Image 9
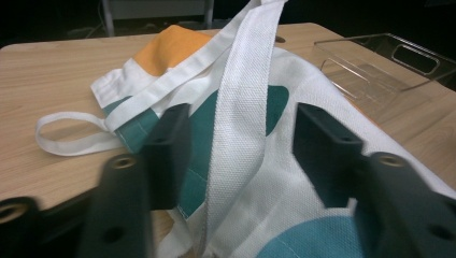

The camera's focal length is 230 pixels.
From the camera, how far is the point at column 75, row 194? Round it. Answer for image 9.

22cm.

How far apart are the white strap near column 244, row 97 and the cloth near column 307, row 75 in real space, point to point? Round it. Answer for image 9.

10cm.

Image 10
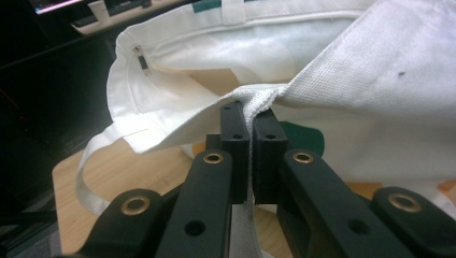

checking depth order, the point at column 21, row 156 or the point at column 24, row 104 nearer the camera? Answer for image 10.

The point at column 21, row 156.

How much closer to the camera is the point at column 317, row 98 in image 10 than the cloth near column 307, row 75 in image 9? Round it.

7cm.

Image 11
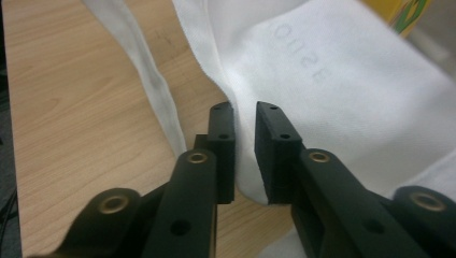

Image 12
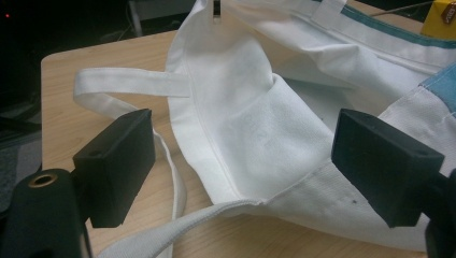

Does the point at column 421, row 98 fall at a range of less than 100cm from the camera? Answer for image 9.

Yes.

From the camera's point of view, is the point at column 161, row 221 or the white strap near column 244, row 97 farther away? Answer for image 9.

The point at column 161, row 221.

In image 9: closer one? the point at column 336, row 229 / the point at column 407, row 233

The point at column 407, row 233.

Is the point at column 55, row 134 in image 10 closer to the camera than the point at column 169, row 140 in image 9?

No.

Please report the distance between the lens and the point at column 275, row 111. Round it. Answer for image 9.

17cm.

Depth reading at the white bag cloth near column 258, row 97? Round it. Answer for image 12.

23cm.

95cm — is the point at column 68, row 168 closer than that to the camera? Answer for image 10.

Yes.

